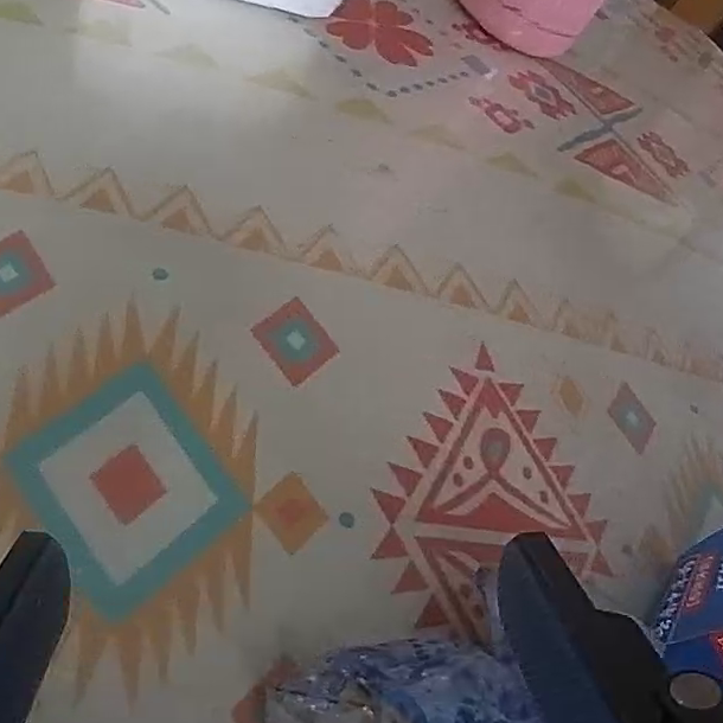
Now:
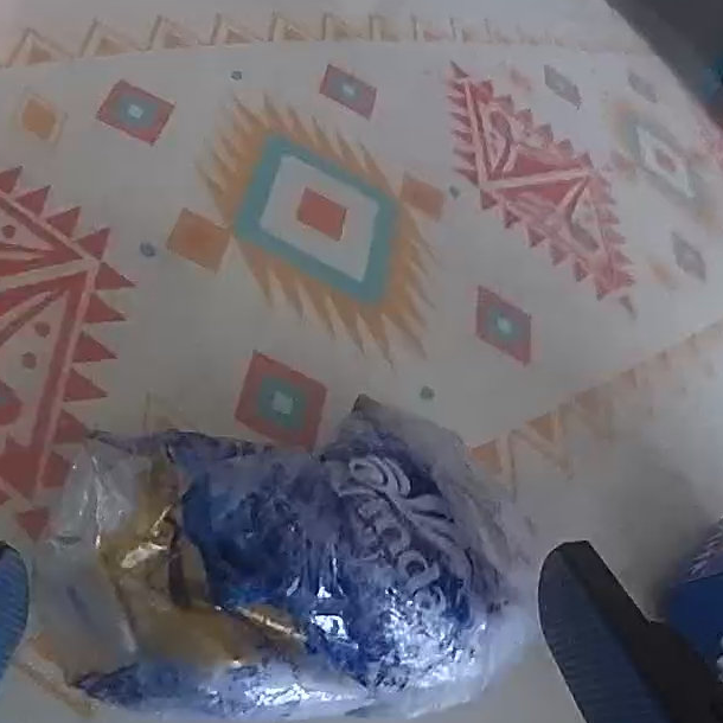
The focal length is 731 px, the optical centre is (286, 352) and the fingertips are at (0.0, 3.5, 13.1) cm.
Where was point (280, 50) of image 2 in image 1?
[719, 392]
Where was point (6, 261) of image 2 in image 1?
[537, 522]
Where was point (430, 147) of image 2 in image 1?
out of view
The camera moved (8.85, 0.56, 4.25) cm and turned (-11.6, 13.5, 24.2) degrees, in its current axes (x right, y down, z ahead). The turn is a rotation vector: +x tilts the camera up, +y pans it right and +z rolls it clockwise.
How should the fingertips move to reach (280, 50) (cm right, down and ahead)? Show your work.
Match in image 1: (719, 392)
Lens distortion: too large to triangulate
Estimated depth: about 22.0 cm
Right of the camera: about -0.2 cm
Down from the camera: about -9.7 cm
From the fingertips = (right, down, depth) - fingertips = (-0.2, -9.7, 22.0) - (0.0, 3.5, 13.1) = (-0.2, -13.2, 8.9) cm
Between the fingers? no
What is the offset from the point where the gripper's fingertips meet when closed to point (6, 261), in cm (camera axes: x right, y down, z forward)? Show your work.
Match in image 1: (537, 522)
Lens distortion: too large to triangulate
Estimated depth: about 15.0 cm
Right of the camera: about -6.1 cm
Down from the camera: about -2.0 cm
From the fingertips = (right, down, depth) - fingertips = (-6.1, -2.0, 15.0) - (0.0, 3.5, 13.1) = (-6.1, -5.5, 1.9) cm
Between the fingers? no
